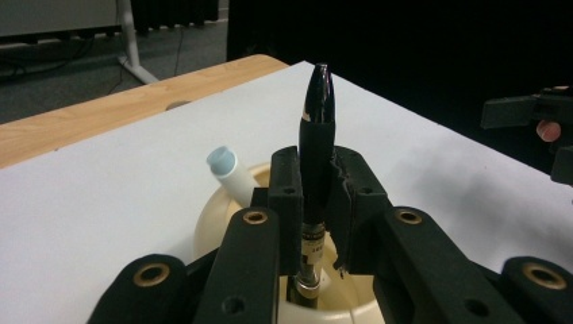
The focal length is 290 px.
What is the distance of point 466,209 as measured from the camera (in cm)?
30.8

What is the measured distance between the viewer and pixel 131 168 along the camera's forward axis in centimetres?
26.6

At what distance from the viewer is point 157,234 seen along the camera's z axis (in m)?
0.22

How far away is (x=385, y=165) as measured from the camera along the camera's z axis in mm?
341

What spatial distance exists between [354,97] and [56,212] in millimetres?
392

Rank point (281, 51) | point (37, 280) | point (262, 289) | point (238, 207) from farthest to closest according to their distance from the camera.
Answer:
point (281, 51), point (37, 280), point (238, 207), point (262, 289)

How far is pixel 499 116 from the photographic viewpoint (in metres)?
0.26

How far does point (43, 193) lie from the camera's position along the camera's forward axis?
0.753 feet

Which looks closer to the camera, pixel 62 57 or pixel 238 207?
pixel 238 207

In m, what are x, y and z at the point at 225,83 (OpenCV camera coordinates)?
(-0.097, -0.125, 0.462)

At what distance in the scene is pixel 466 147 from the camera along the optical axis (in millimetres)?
407

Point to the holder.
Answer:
[223,223]

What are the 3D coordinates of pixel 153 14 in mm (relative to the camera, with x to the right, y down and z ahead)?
(-919, -1025, 2010)

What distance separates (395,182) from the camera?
1.050 ft

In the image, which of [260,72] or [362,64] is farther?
[362,64]

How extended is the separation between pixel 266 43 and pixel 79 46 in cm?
121.3

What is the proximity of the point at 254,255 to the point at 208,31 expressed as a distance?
2562 mm

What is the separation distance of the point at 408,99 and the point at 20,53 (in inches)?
77.19

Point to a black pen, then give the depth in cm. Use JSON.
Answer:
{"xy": [315, 162], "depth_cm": 8.3}
